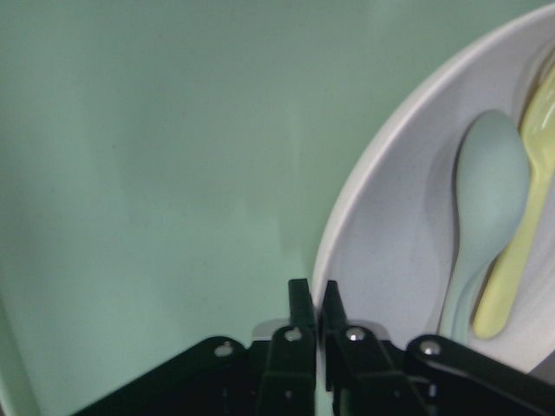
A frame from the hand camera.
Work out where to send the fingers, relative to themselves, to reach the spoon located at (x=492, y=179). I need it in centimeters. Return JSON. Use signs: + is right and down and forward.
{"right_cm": 8.2, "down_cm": -4.5, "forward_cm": 3.6}
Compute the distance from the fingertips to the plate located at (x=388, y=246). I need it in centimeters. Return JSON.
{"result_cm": 4.9}
